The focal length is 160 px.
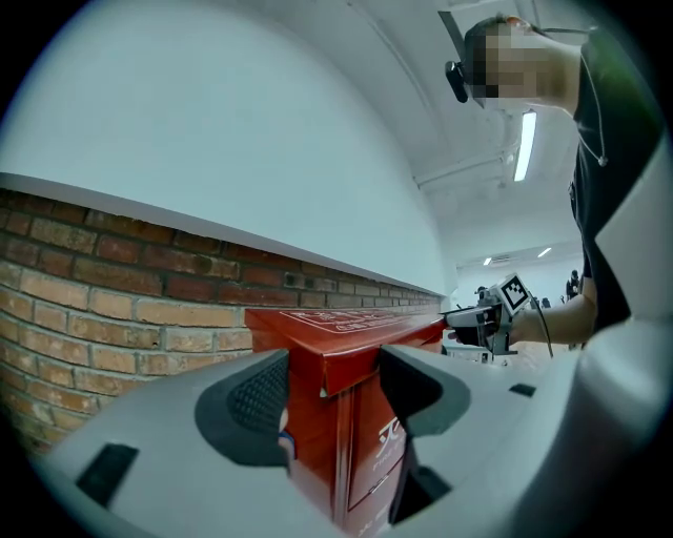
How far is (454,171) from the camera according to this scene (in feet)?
4.809

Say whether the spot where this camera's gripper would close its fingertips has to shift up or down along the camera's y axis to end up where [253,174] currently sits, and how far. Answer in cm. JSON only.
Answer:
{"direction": "up", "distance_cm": 25.7}

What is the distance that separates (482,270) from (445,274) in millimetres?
1867

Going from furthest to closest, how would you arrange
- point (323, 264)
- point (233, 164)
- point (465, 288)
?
point (465, 288) → point (323, 264) → point (233, 164)

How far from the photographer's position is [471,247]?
8.434 feet

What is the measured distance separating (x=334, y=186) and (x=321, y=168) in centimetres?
7.3

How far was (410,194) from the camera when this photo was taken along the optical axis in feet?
4.463

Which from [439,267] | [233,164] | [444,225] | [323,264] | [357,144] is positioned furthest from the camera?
[444,225]

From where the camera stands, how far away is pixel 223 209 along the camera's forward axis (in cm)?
24.1

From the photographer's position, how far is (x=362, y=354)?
0.105 meters

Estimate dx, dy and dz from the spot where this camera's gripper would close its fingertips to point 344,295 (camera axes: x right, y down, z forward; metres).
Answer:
(0.023, 0.059, 0.549)

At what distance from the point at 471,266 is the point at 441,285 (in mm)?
2455

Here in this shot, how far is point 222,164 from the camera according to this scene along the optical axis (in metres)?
0.238

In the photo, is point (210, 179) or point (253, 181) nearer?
point (210, 179)

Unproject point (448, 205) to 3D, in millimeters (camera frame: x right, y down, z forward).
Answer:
(2097, -1203, 2507)

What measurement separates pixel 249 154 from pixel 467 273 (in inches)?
194.26

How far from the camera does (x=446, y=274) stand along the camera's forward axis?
109.19 inches

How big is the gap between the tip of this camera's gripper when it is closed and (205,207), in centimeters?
30.3

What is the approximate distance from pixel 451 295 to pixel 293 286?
3.340 meters

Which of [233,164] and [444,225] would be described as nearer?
[233,164]

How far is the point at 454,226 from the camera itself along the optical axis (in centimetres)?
278.3

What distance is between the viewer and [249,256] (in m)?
0.393

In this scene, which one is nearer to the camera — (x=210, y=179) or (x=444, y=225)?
(x=210, y=179)

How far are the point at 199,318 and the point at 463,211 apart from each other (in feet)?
13.006

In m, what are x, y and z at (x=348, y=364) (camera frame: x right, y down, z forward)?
(0.008, 0.066, 0.100)

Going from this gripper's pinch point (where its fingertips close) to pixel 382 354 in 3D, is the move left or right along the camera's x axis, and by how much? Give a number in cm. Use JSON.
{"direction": "right", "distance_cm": 2.5}

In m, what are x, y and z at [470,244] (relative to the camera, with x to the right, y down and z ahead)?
(2.656, -0.497, 2.590)
